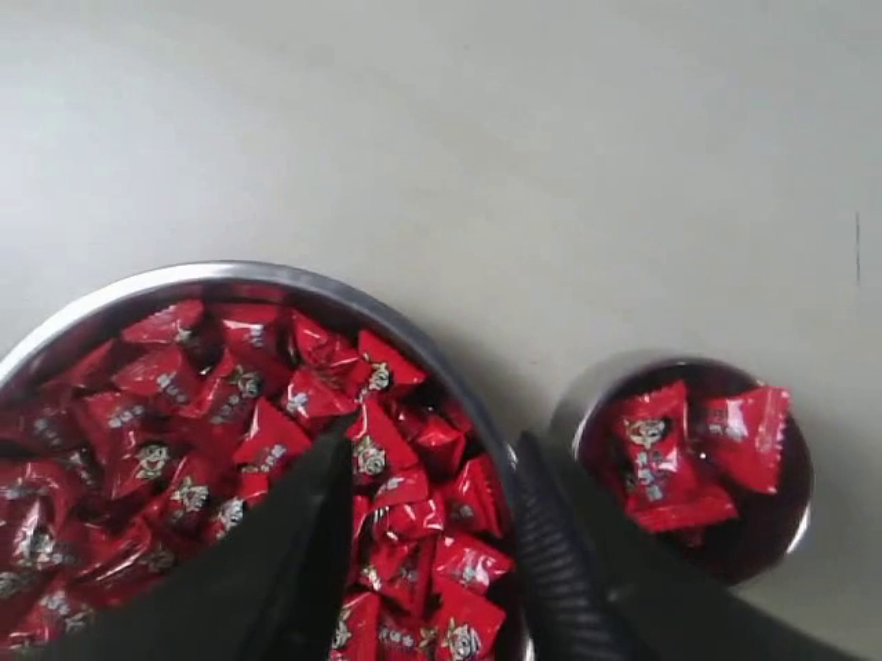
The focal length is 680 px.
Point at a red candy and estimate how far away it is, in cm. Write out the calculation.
Position in the image: (739, 427)
Edges: (732, 478), (745, 392)
Apparent span = √((745 - 732)² + (478 - 392)²) = 87 px
True span ≈ 2.5 cm
Depth = focal length · true span / apparent span = 680 · 2.5 / 87 = 19.5 cm
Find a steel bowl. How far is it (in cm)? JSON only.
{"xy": [742, 547], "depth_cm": 20.0}
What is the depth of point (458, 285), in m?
0.280
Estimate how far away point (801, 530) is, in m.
0.189
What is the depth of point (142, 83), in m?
0.304
